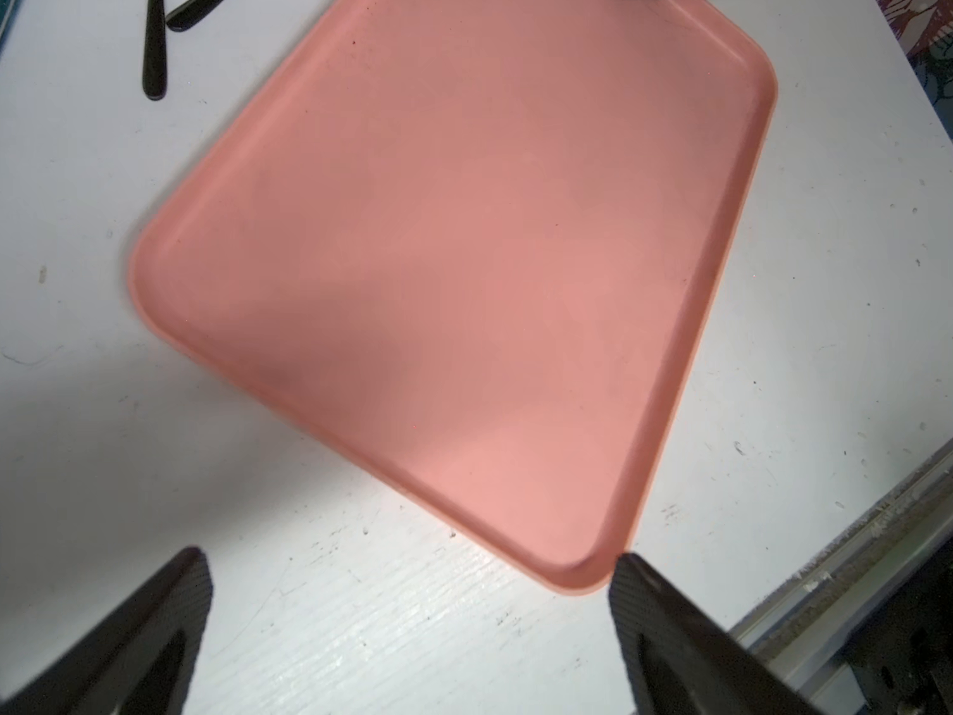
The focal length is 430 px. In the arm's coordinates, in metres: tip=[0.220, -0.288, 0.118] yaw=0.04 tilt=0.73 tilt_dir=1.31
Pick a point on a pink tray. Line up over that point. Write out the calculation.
Pink tray: at (436, 252)
Spot straight below the gripper: (355, 497)
Gap right in the picture ≈ 0.040 m
Gap up in the picture ≈ 0.116 m
Picture right, in the arm's axes = (cos(yaw), sin(yaw)) = (cos(0.04), sin(0.04)) = (0.999, 0.040)
Picture up, in the arm's axes = (-sin(yaw), cos(yaw)) = (-0.040, 0.999)
Move = gap right × picture right + gap up × picture up = 0.040 × (0.999, 0.040) + 0.116 × (-0.040, 0.999) = (0.035, 0.117) m
New position = tip + move = (0.220, -0.288) + (0.035, 0.117) = (0.255, -0.171) m
Length of the move = √(0.035² + 0.117²) = 0.122 m
Lined up before moving (within 0.02 m)? 0.122 ≥ 0.02, so no
